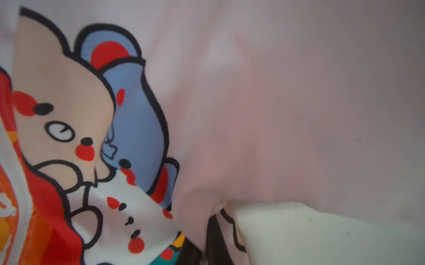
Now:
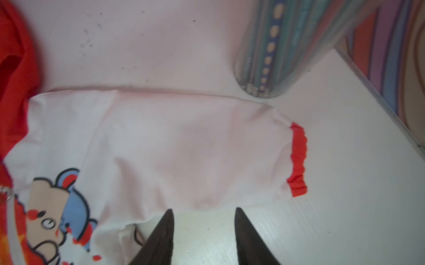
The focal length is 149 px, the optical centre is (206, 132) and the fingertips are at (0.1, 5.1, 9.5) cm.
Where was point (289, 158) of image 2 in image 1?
out of view
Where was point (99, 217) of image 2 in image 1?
[182, 158]
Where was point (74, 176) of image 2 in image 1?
[121, 49]
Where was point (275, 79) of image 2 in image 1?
out of view
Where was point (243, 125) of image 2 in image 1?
out of view
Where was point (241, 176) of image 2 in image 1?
out of view
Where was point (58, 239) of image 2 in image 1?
[91, 168]
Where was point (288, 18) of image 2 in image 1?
out of view
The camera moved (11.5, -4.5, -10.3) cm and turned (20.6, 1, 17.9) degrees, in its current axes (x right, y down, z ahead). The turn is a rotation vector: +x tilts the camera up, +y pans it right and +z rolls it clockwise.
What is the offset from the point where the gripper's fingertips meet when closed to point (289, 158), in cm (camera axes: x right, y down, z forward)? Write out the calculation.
Same point in image 1: out of view, so can't triangulate
Depth by eye: about 17.0 cm
Right of the camera: about 9.5 cm
Down from the camera: about 2.8 cm
From the fingertips = (right, down, depth) - fingertips = (9.5, 2.8, 17.0) - (0.1, 5.1, 9.5) = (9.4, -2.3, 7.5) cm
Would closing now pinch that exact spot? no
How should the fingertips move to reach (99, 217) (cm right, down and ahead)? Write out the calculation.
Same point in image 1: (182, 158)
Lens distortion: small
Without the rotation = (182, 158) rotated by (-20.6, -1, -17.9) degrees = (195, 227)
Shift in x = 195 - 99 = 96 px
Pixels from centre = 195 - 206 = -11 px
Depth = (focal length * move right - pixels from centre * move ahead) / shift = (149 * 11.5 - (-11) * (-10.3)) / 96 = (1713.5 - 113.3) / 96 = 1600.2 / 96 = 16.7 cm
Right of the camera: about -12.0 cm
Down from the camera: about 8.9 cm
From the fingertips = (right, down, depth) - fingertips = (-12.0, 8.9, 16.7) - (0.1, 5.1, 9.5) = (-12.1, 3.8, 7.2) cm
Would closing now pinch that exact spot? no
